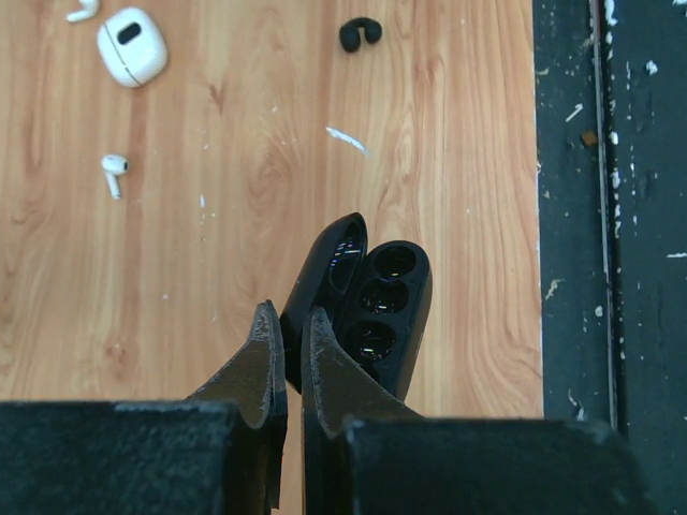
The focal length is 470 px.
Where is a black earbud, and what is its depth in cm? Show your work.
Pixel: (350, 40)
Edges: (340, 40), (379, 24)
Apparent span = √((379 − 340)² + (40 − 24)²) = 42 px
Actual span ≈ 2.6 cm
Depth = focal length × actual span / apparent span = 470 × 2.6 / 42 = 29.1 cm
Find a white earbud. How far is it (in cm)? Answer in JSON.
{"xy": [113, 161], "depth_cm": 32.8}
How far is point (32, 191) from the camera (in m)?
0.358
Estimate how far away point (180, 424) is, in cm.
3.3
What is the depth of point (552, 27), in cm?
28.5
